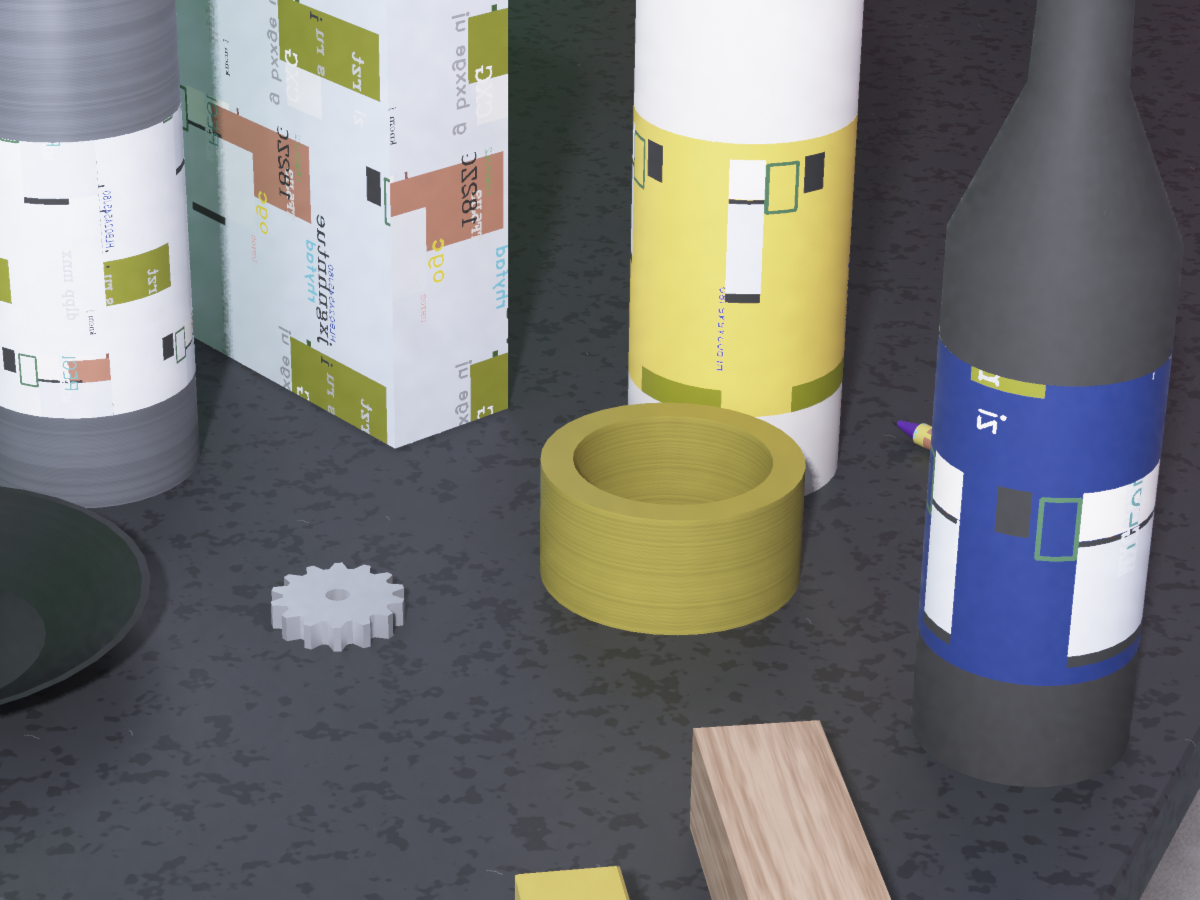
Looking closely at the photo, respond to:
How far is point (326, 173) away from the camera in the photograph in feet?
3.850

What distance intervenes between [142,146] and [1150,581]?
1.383 feet

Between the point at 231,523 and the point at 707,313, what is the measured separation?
206 mm

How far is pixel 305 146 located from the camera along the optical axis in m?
1.180

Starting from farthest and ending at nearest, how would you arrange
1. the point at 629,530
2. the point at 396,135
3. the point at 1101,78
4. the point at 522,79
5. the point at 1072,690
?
the point at 522,79 > the point at 396,135 > the point at 629,530 > the point at 1072,690 > the point at 1101,78

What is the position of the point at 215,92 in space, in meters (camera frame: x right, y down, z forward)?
(-0.164, -0.153, 1.220)

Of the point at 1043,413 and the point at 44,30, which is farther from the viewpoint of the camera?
the point at 44,30

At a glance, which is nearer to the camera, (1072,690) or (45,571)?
(1072,690)

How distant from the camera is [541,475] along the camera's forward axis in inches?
42.47

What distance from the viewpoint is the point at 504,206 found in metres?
1.188

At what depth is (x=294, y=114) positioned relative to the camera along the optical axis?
117.9 centimetres

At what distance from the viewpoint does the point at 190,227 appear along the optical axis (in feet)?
4.159

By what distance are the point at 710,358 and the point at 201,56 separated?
0.882 ft

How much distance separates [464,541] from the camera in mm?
1122

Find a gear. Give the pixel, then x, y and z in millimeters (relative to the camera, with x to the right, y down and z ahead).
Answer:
[337, 606], at (-97, 58, 1054)

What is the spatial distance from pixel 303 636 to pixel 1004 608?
0.874 ft

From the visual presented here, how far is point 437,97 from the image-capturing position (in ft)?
3.749

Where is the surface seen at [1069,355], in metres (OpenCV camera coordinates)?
(0.148, -0.030, 0.898)
